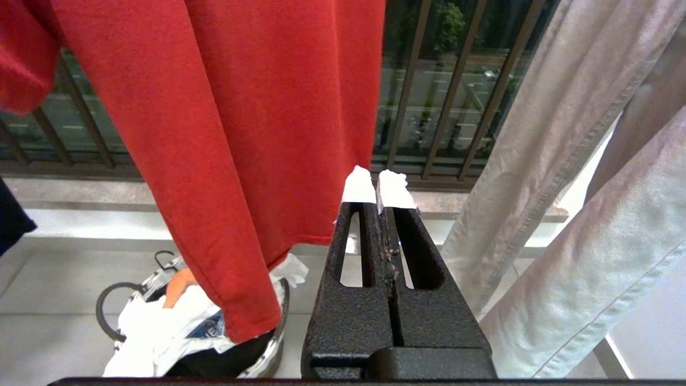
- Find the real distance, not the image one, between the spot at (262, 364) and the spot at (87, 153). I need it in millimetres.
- 934 millimetres
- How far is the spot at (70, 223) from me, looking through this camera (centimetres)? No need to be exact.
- 123 centimetres
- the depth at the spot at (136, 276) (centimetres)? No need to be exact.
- 123 centimetres
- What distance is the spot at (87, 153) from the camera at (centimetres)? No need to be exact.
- 113 centimetres
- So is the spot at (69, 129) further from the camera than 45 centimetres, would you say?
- yes
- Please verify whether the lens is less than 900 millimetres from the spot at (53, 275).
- no
